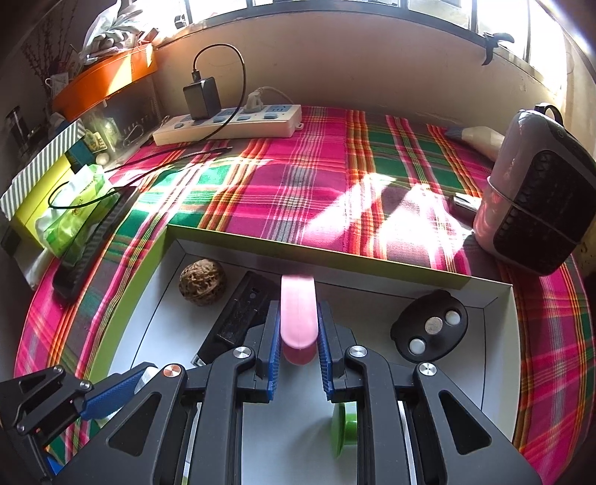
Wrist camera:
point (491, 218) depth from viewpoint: 12.9 centimeters
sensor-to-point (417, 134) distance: 28.7 centimeters
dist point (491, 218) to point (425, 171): 11.8 centimeters
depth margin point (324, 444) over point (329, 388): 2.4 centimeters
